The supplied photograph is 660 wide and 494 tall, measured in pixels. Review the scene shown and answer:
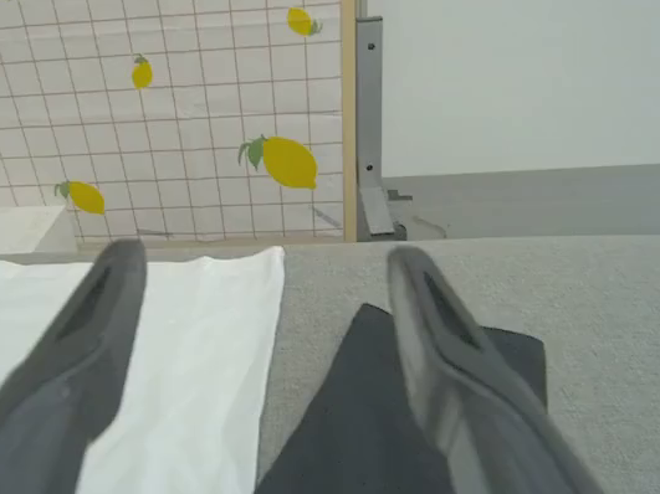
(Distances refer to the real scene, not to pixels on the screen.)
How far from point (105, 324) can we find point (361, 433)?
0.701 feet

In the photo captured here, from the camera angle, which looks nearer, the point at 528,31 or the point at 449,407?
the point at 449,407

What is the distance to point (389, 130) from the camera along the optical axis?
1090 mm

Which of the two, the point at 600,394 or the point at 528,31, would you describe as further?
the point at 528,31

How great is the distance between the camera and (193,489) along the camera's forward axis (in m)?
0.260

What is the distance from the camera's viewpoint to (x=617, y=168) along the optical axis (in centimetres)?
115.3

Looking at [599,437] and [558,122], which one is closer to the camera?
[599,437]

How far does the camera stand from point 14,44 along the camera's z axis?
0.808 m

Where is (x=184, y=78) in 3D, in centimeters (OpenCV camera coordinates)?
(-20.7, -24.2, 84.5)

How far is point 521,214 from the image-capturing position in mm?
1149

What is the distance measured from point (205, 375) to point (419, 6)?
82.0 cm

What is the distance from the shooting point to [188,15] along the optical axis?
79.6 cm

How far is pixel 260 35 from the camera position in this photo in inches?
32.05

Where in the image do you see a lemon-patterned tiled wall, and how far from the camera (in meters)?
(8, 71), 0.830 meters

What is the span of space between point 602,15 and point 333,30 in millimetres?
463

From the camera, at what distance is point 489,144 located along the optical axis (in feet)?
3.647

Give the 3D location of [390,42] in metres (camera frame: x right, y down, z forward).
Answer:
(0.100, -0.335, 1.002)

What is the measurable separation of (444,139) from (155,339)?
0.851 m
